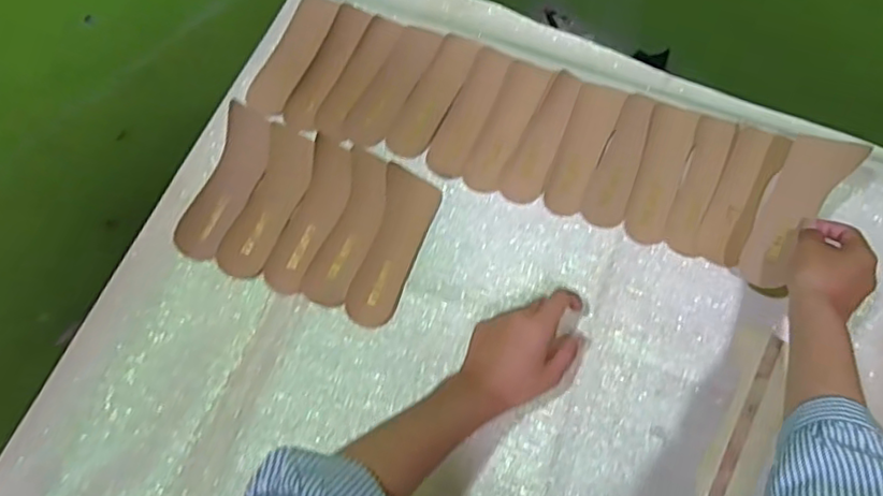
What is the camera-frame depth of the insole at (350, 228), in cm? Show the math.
Edges: (377, 157), (321, 305)
Physical size across the line of sight ~ 15.0 cm
Apparent size = sqrt((377 - 321)**2 + (305 - 157)**2) = 158 px
Focal length ~ 660 px
Depth = focal length * physical size / apparent size = 660 * 15.0 / 158 = 62.7 cm
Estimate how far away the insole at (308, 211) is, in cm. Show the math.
Edges: (340, 145), (281, 292)
Physical size across the line of sight ~ 15.2 cm
Apparent size = sqrt((340 - 281)**2 + (292 - 145)**2) = 158 px
Depth = focal length * physical size / apparent size = 660 * 15.2 / 158 = 63.5 cm
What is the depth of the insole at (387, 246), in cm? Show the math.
Edges: (415, 174), (366, 327)
Physical size across the line of sight ~ 14.8 cm
Apparent size = sqrt((415 - 366)**2 + (327 - 174)**2) = 161 px
Depth = focal length * physical size / apparent size = 660 * 14.8 / 161 = 60.7 cm
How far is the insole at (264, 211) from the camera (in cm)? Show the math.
Edges: (300, 133), (236, 276)
Physical size across the line of sight ~ 15.0 cm
Apparent size = sqrt((300 - 236)**2 + (276 - 133)**2) = 157 px
Depth = focal length * physical size / apparent size = 660 * 15.0 / 157 = 63.1 cm
